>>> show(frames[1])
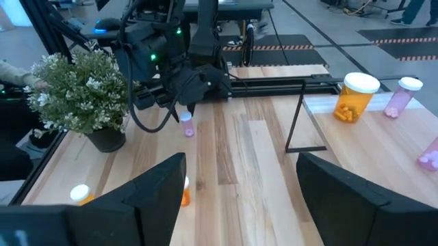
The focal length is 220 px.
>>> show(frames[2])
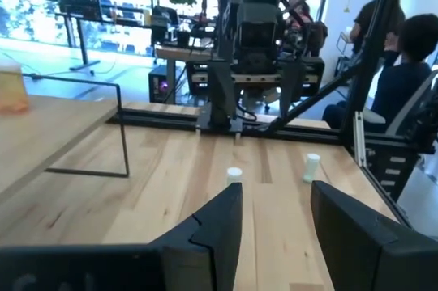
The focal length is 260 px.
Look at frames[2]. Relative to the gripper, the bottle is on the left.
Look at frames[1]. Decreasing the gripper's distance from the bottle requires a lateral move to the right.
